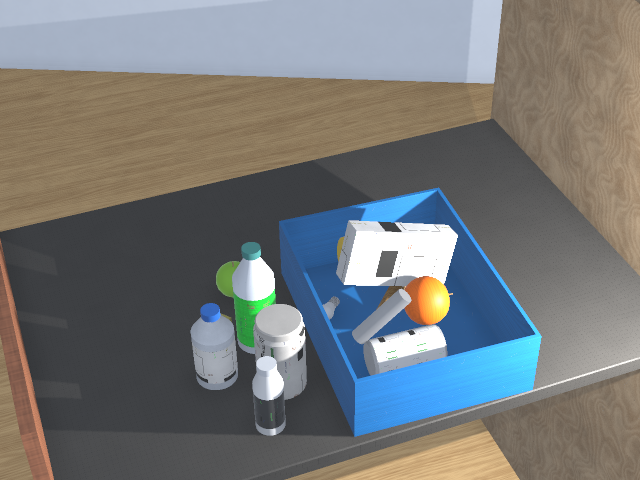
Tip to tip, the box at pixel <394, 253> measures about 0.2 metres.
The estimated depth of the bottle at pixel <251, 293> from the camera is 1.7 metres.
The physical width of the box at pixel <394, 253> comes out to 0.1 metres.
